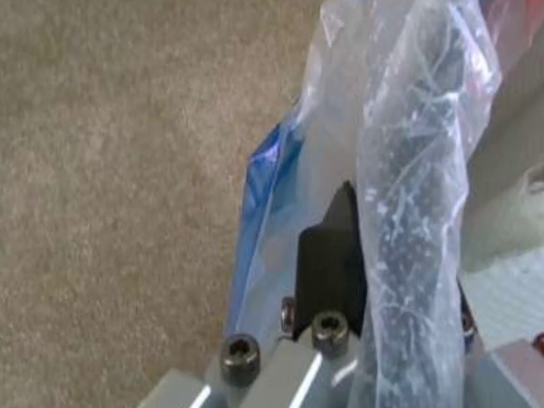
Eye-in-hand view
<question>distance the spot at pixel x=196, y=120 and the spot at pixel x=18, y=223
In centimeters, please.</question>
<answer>18.1 centimeters</answer>
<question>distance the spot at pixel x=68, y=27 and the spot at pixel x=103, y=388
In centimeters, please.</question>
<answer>29.3 centimeters</answer>
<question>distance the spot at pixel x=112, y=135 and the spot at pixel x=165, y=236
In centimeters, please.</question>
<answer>9.8 centimeters</answer>
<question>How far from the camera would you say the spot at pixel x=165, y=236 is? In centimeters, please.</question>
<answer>45.0 centimeters</answer>
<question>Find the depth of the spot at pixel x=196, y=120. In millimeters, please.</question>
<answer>500 millimeters</answer>
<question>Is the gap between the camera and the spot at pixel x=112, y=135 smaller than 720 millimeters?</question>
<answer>yep</answer>
